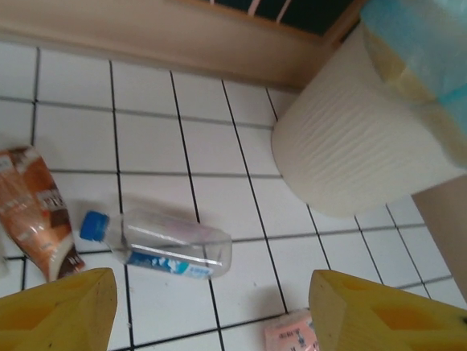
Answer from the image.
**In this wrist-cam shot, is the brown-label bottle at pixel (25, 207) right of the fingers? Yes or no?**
No

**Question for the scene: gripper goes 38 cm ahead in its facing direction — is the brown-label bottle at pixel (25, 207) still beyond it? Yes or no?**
No

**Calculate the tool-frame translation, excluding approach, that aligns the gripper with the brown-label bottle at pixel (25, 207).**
Left by 17.0 cm and down by 8.8 cm

